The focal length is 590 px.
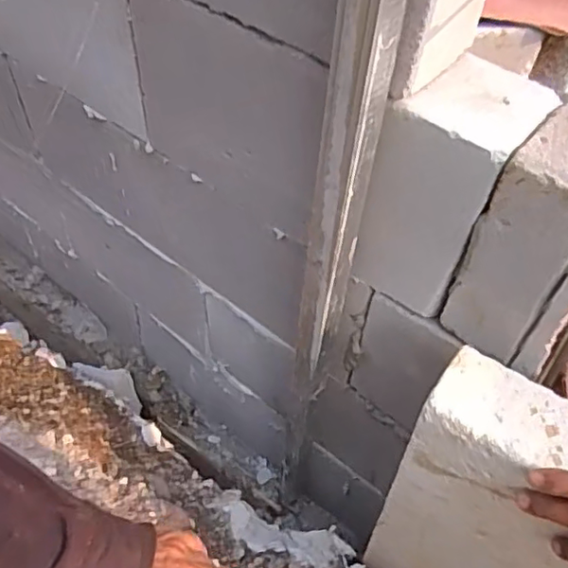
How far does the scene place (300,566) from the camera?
802 millimetres

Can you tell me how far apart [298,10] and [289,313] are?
37.5cm

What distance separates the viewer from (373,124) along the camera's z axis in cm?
42.8

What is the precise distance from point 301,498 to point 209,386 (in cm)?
25.5

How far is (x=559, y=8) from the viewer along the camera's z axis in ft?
3.126

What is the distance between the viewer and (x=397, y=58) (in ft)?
1.304

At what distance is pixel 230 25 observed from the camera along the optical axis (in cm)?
48.8

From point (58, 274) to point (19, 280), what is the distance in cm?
13.7

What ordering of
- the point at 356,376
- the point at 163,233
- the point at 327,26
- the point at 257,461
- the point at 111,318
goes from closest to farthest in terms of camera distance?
the point at 327,26
the point at 356,376
the point at 163,233
the point at 257,461
the point at 111,318

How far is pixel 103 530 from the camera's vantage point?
1.300 ft

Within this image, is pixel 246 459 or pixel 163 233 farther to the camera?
pixel 246 459

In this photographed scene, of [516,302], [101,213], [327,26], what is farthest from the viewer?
[101,213]

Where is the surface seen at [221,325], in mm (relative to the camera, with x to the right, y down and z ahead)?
(-90, 60, 855)

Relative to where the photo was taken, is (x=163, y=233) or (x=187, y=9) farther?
(x=163, y=233)

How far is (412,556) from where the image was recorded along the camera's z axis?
692mm

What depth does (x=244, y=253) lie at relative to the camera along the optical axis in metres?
0.710

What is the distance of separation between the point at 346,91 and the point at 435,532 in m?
0.456

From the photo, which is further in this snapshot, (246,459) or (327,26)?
(246,459)

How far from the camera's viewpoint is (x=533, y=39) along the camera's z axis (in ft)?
2.832

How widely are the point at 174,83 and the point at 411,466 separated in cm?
43.6

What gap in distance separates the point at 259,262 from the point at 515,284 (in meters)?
0.323

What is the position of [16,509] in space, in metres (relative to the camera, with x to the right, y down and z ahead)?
(-0.170, 0.144, 0.372)

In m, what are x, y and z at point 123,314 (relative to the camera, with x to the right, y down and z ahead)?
(-0.308, 0.059, 1.126)
